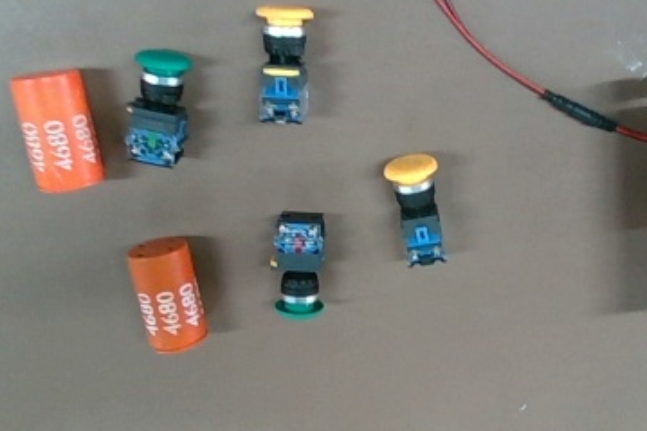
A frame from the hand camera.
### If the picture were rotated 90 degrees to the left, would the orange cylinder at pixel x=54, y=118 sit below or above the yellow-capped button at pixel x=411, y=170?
below

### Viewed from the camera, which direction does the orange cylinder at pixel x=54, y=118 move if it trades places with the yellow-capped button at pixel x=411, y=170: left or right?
right

